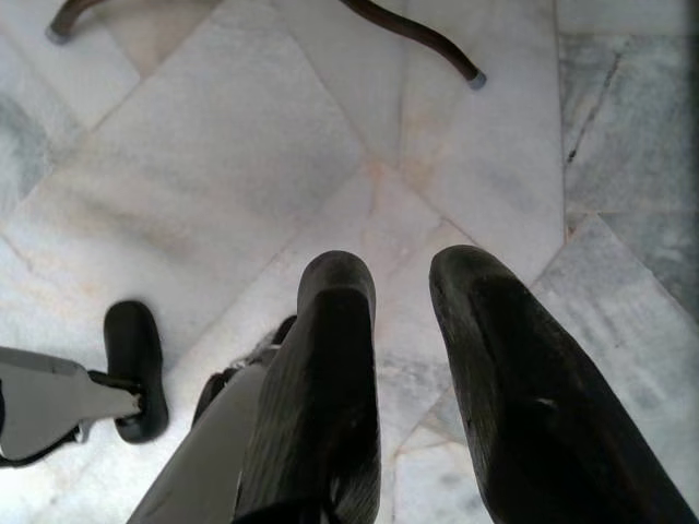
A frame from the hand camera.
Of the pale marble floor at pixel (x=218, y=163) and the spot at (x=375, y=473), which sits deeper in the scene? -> pale marble floor at pixel (x=218, y=163)
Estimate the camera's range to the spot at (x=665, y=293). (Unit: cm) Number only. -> 68.4
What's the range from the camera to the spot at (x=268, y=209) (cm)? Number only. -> 64.5
